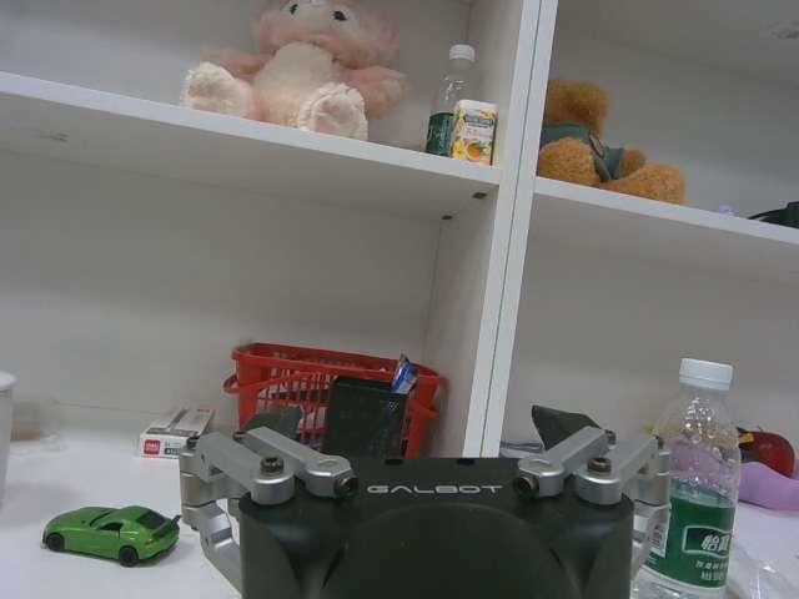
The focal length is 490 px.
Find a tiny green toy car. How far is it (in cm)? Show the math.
Position in the image: (114, 533)
Edge pixels: (43, 535), (177, 535)
Size in the image = 177 - 43 = 134 px
Physical size ≈ 8.2 cm
Distance from the camera = focal length × physical size / size in the image = 490 × 8.2 / 134 = 30.0 cm
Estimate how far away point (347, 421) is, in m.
0.45
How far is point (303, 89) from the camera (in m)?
0.57
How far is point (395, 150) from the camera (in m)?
0.49
